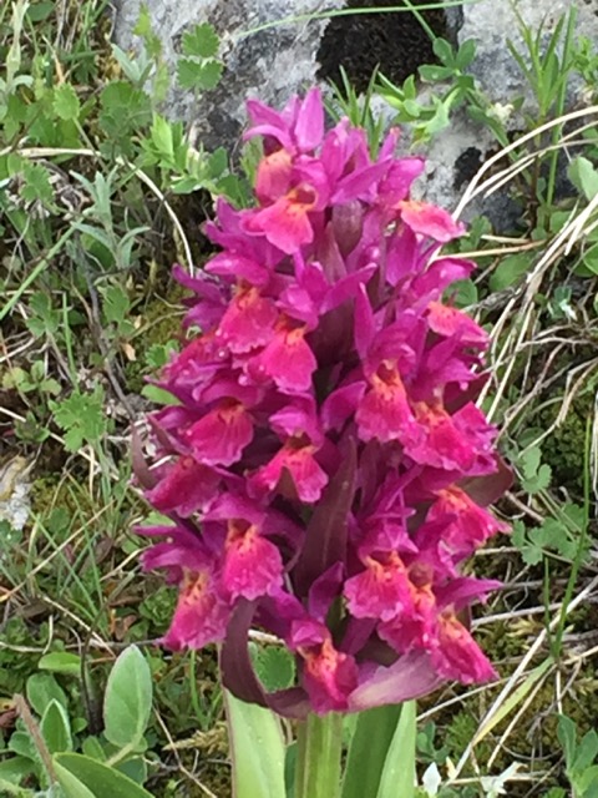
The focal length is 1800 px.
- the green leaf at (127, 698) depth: 30.2 cm
